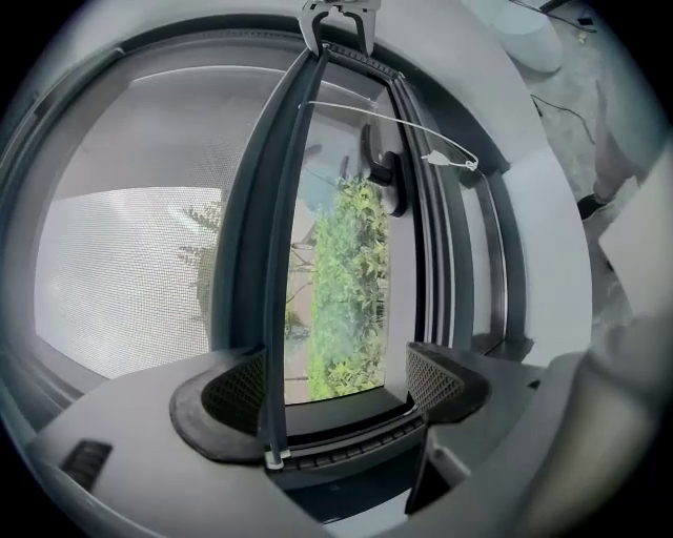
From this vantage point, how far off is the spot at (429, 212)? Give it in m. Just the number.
0.13
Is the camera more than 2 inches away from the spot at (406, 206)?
Yes
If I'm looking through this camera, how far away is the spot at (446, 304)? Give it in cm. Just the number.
12
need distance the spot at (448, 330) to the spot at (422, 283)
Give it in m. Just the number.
0.05
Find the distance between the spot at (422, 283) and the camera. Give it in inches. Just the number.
5
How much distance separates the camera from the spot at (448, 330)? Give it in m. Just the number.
0.12
